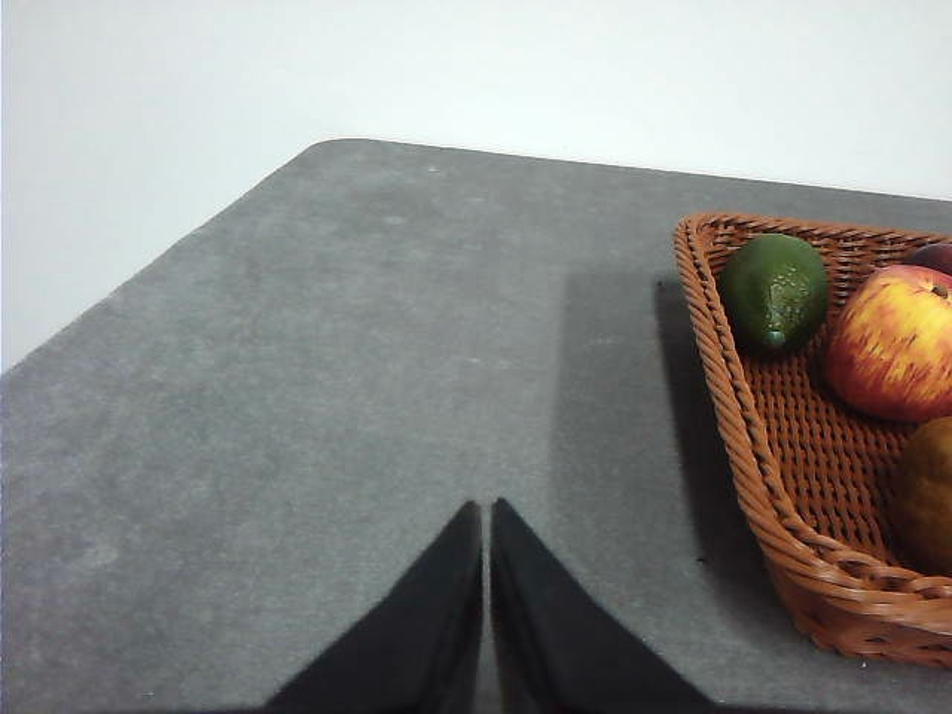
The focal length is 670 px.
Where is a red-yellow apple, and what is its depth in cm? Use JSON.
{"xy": [887, 365], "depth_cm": 30.7}
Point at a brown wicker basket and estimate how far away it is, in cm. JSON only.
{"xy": [811, 461], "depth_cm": 30.7}
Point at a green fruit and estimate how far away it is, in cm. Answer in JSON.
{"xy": [771, 283], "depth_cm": 35.7}
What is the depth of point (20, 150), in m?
0.741
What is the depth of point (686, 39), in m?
0.628
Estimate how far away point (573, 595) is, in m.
0.087
